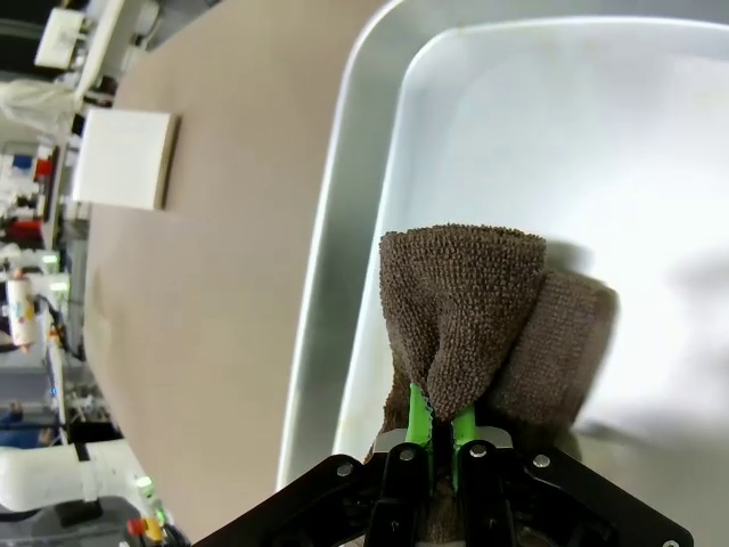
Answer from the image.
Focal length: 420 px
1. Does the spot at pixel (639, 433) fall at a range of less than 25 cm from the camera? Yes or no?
Yes.
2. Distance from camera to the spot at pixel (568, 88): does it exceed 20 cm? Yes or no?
No.
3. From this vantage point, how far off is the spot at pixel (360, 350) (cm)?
It's 20.1 cm away.
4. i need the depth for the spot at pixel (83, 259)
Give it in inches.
About 69.9 in from the camera.
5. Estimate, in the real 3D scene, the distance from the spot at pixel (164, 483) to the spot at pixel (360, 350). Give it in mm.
Roughly 358 mm.
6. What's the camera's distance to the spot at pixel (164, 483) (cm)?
Depth: 40.3 cm.
